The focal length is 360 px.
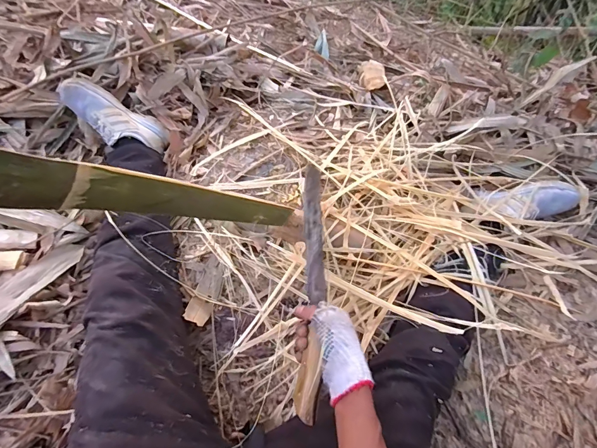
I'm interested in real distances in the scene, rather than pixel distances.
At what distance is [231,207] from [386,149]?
1.462 ft

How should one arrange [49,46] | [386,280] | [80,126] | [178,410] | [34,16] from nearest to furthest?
[178,410] → [386,280] → [80,126] → [49,46] → [34,16]

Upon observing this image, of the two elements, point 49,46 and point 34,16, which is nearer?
point 49,46

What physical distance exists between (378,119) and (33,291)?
83.2 cm

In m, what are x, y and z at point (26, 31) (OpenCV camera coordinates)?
(-0.800, -0.564, 1.059)

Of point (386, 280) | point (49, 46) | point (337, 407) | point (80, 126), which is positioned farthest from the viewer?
point (49, 46)

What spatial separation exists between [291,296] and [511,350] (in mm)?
431

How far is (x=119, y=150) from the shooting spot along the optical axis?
32.22 inches

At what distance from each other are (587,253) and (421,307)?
0.430 meters

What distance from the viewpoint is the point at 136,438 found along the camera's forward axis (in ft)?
1.505

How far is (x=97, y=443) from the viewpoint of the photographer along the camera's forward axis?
455mm

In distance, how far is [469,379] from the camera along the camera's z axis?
0.645 m

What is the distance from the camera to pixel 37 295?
64.8cm

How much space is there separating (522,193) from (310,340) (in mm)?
605

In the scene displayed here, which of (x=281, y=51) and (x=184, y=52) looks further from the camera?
(x=281, y=51)

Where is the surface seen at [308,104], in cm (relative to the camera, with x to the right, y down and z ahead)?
(2.5, -31.1, 93.7)

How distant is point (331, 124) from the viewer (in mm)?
902

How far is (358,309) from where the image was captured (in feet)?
2.220

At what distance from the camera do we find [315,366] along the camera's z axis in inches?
18.76

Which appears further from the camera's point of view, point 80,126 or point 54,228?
point 80,126

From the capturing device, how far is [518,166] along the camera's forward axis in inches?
33.16

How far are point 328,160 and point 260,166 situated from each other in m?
0.153

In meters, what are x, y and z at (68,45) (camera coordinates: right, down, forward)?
(-0.651, -0.504, 1.021)
